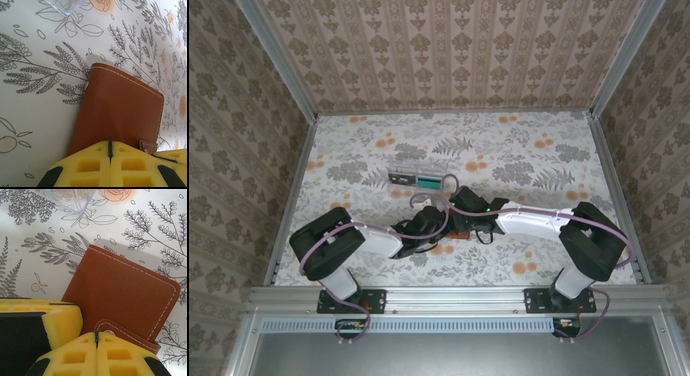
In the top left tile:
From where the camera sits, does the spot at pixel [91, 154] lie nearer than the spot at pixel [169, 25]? Yep
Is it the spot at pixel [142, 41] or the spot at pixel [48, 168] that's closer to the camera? The spot at pixel [48, 168]
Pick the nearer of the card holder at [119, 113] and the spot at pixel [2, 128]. The spot at pixel [2, 128]
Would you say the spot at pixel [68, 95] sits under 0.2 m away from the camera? Yep
